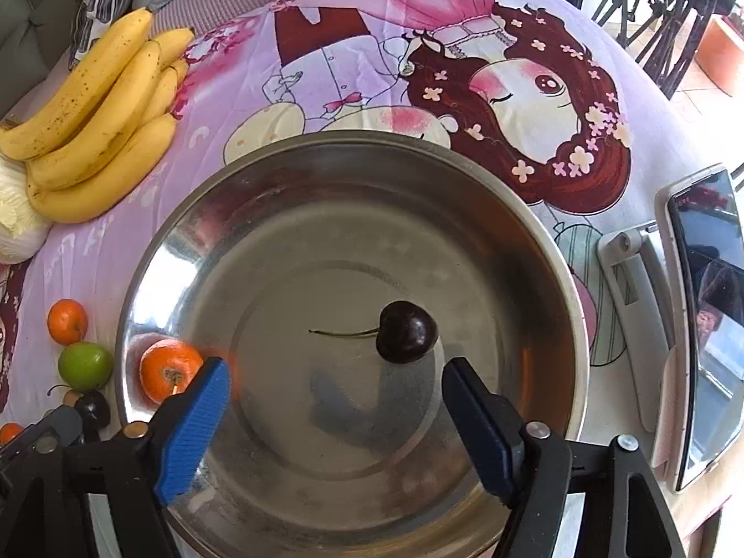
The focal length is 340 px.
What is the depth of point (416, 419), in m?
0.144
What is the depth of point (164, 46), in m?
0.219
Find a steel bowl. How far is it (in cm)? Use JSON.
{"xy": [538, 244], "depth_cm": 12.3}
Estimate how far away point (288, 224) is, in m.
0.190
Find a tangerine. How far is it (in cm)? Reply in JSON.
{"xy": [169, 370], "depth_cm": 15.1}
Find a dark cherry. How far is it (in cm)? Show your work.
Location: (406, 331)
Opposite edges: (375, 332), (439, 332)
Size in the image = 439 − 375 = 64 px
Real size ≈ 2.8 cm
Depth = focal length × real size / size in the image = 340 × 2.8 / 64 = 14.9 cm
